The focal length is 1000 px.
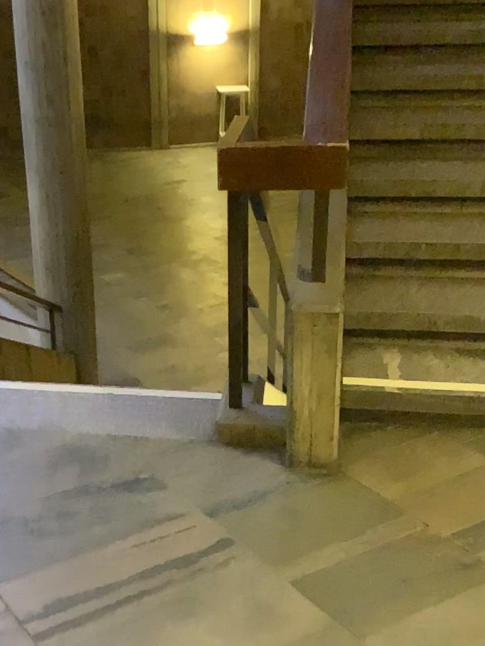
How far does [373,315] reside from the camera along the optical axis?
3431 mm

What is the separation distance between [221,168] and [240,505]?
2.95 feet

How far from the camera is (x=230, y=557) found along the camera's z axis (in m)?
2.46

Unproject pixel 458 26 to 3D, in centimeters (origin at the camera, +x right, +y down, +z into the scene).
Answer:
(97, -133, 465)

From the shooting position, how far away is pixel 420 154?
13.2 feet

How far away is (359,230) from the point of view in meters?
3.78

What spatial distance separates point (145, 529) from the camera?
2569 millimetres

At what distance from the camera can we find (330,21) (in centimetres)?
307

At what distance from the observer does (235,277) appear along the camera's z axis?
9.70 feet

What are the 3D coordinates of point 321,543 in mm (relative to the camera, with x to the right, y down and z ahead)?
(196, 551, 2522)

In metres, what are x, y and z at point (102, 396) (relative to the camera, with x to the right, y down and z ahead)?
(-0.46, 0.24, 3.31)

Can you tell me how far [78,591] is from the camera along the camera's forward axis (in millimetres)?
2317

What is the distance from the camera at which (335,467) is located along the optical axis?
287cm
